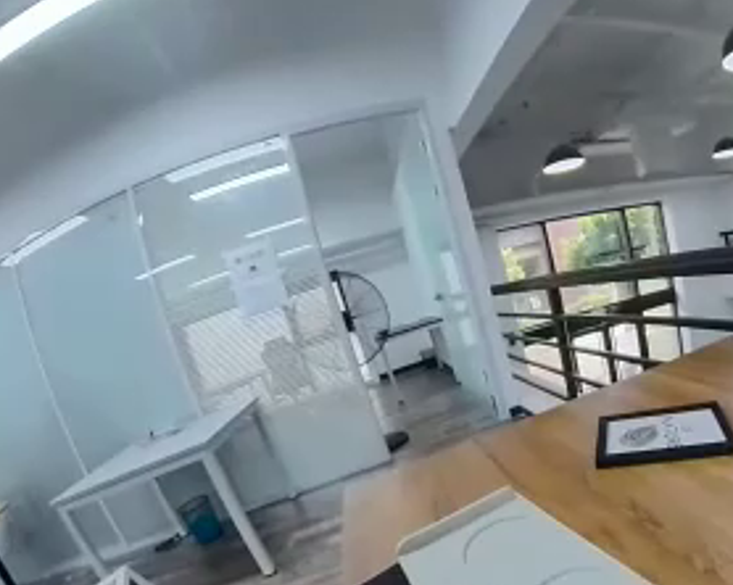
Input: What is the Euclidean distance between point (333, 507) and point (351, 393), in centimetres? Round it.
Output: 76
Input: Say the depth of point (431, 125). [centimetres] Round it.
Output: 277
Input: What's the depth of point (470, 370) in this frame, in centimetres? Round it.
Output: 321
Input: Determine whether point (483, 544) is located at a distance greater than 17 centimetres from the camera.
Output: yes
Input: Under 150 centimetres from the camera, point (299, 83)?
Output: no
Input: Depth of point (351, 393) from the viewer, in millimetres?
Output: 2684
